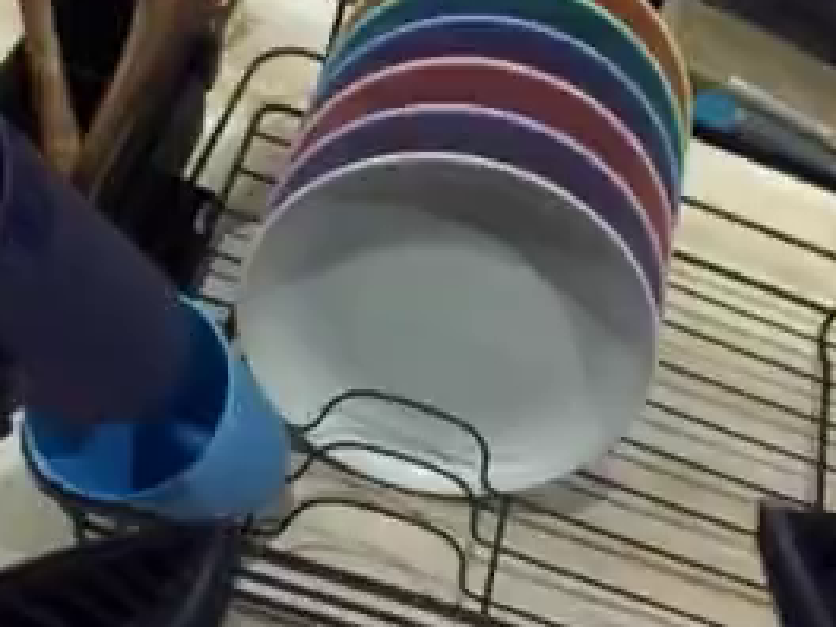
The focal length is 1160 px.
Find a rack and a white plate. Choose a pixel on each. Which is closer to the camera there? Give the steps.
Rack: at (571, 590), depth ≈ 53.4 cm
White plate: at (444, 286), depth ≈ 47.5 cm
Compare the depths: 47.5 < 53.4
Closer to the camera: white plate
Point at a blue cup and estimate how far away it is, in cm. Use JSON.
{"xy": [147, 460], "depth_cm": 41.9}
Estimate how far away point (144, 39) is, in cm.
43.7
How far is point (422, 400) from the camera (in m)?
0.515
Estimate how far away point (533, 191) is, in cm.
42.7
